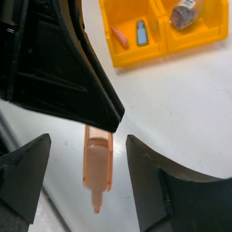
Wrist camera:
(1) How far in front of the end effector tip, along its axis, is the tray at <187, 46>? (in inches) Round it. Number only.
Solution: 11
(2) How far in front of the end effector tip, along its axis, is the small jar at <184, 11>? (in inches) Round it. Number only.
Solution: 14
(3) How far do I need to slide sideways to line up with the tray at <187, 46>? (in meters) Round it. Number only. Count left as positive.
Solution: -0.20
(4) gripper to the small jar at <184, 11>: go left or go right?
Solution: right
